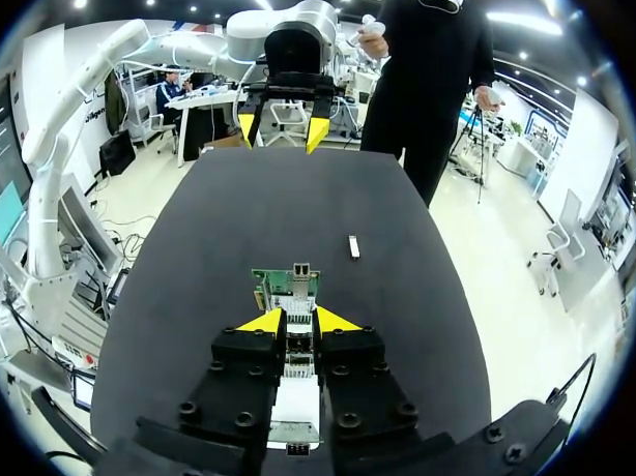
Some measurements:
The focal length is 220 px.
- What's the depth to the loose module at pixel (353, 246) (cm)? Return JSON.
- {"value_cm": 40.8}
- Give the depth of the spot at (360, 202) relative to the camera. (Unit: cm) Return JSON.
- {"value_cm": 50.4}
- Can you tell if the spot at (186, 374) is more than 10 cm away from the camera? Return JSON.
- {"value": true}
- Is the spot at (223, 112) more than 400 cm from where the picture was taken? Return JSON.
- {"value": false}
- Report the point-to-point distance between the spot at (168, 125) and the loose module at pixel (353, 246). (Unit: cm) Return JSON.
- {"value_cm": 289.8}
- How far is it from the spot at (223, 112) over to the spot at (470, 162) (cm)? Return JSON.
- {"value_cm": 350.1}
